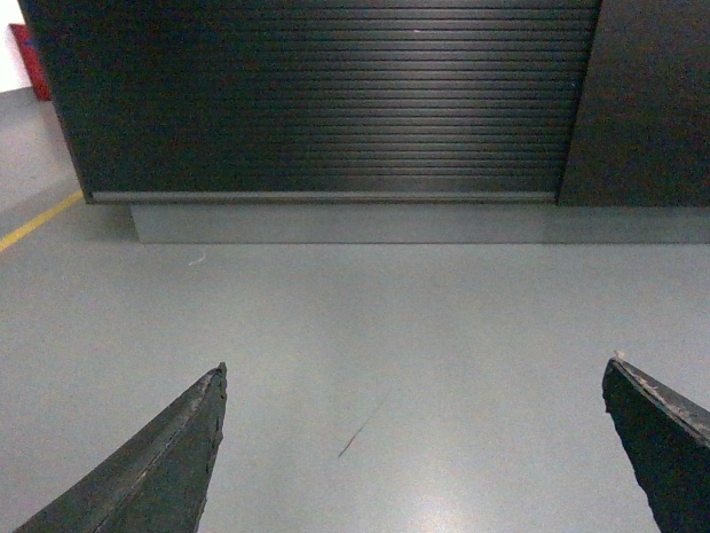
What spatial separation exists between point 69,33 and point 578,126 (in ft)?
3.982

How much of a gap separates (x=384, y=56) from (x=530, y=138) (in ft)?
1.347

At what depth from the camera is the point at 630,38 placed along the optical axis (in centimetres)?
100.3

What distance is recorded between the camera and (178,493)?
80 mm

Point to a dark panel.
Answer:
(662,94)

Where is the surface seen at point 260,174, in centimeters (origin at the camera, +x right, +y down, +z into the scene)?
(-25.0, -24.4, 124.4)

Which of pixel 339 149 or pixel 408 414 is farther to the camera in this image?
pixel 339 149

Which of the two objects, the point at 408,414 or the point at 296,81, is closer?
the point at 408,414

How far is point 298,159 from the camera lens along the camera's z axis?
1.213 meters

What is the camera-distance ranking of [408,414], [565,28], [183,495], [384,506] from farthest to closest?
1. [565,28]
2. [408,414]
3. [384,506]
4. [183,495]

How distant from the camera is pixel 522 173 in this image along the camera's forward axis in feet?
3.897

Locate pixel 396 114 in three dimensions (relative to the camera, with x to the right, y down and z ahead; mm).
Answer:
(104, -377, 1148)

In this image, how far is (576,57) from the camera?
3.423 ft

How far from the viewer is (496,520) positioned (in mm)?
625

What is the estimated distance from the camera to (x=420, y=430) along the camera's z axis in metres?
0.762

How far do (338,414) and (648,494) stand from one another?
0.752m

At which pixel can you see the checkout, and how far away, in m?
[324,94], 1.128 m

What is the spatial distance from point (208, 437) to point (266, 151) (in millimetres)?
1185

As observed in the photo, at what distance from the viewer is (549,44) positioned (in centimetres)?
103.7
